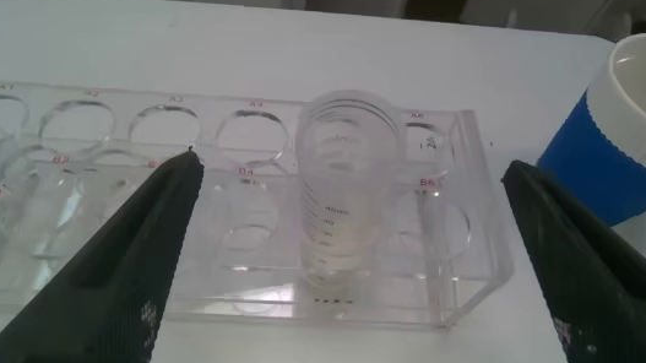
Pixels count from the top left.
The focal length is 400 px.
(1) How far is point 41,275 away from the white tube at 347,195 (cm)? Leave out the unit.
Solution: 16.6
(2) Tell me how far into the scene the white tube at 347,195 sits, measured from the camera. In cm, please. Leave out the unit.
Solution: 12.3
(3) How far apart are point 32,123 and point 287,182 in real space, point to point (cm)? Leave out the unit.
Solution: 11.0
(4) Camera-to-point 273,70 range (cm)? Leave out the unit.
Solution: 28.7
(5) Do you think point 573,125 or point 287,182 is closer to the camera?
Solution: point 287,182
(6) Is the camera closer to point 41,275 than to point 32,123?
Solution: no
(7) Point 212,336 — depth (cm)? Leave out the unit.
Solution: 18.6
(8) What's the distance to point 226,342 from the camera position (cm)? Leave out the unit.
Solution: 18.5
